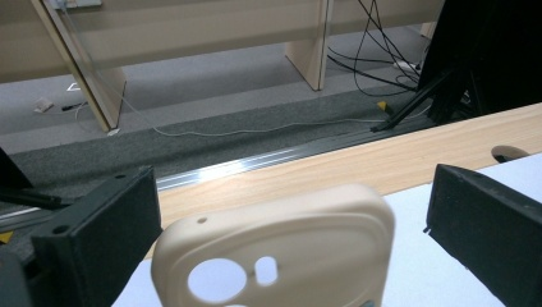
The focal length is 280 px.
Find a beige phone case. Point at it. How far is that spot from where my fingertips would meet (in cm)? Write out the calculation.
Where the fingertips would meet: pixel (293, 172), depth ~ 11.4 cm
Beige phone case: pixel (281, 255), depth ~ 8.8 cm
Ahead = object depth - fingertip depth = 8.8 - 11.4 = -2.6 cm
Right of the fingertips ~ -0.6 cm
Down from the fingertips ~ 2.5 cm
Distance = sqrt(ahead**2 + right**2 + down**2) = sqrt((-2.6)**2 + (-0.6)**2 + 2.5**2) = 3.7 cm
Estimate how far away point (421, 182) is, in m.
0.335
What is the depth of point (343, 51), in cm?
210.4
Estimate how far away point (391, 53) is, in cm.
201.2
